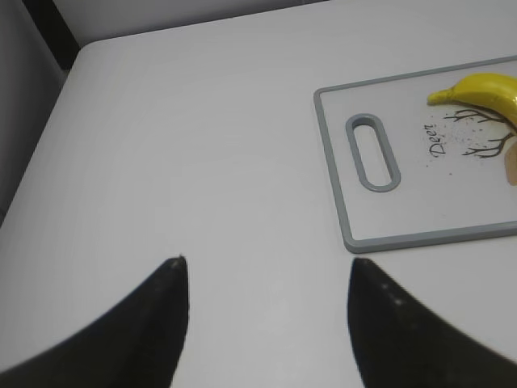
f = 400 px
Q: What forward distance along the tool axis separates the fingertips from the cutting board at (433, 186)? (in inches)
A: 10.3 in
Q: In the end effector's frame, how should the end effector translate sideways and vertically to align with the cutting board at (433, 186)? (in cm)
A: right by 16.4 cm, down by 6.7 cm
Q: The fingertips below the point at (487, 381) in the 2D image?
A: no
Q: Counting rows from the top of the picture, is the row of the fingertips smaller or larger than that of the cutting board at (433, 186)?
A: larger
